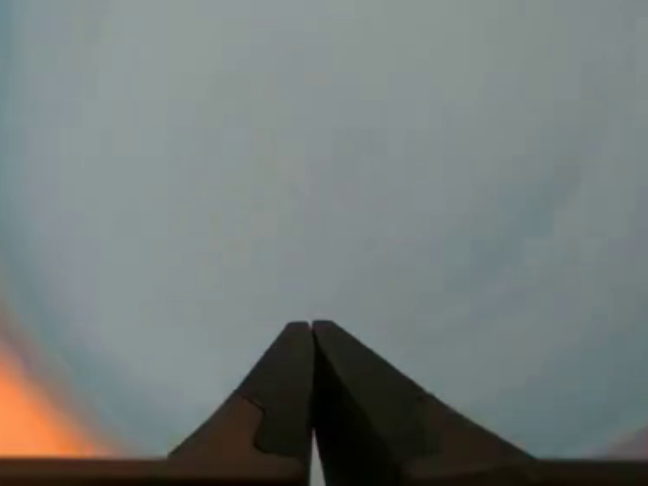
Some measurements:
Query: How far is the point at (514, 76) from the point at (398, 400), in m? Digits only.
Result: 0.101
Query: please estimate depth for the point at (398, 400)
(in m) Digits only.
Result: 0.073
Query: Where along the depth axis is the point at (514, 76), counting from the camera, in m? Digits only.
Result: 0.144
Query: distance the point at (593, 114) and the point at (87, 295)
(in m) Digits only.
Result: 0.171
